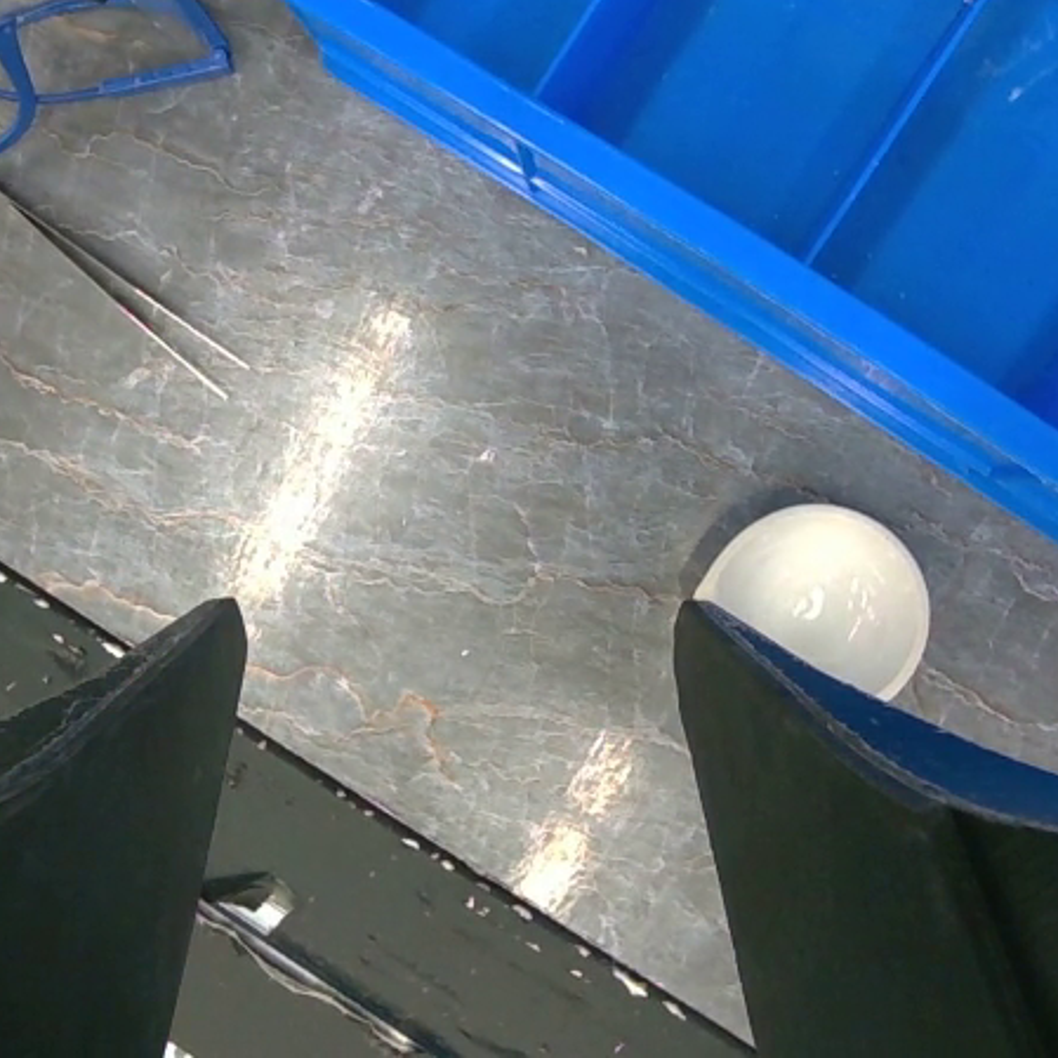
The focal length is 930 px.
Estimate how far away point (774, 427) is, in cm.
29.3
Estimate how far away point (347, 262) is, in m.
0.31
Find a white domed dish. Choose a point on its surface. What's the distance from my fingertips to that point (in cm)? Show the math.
Where the fingertips would meet: pixel (457, 623), depth ~ 14.9 cm
White domed dish: pixel (814, 604), depth ~ 27.8 cm
Forward = object depth - fingertip depth = 27.8 - 14.9 = 12.9 cm
Right of the fingertips ~ 10.6 cm
Down from the fingertips ~ 1.2 cm
Total distance = sqrt(forward**2 + right**2 + down**2) = sqrt(12.9**2 + 10.6**2 + 1.2**2) = 16.7 cm
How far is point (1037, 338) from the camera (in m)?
0.28
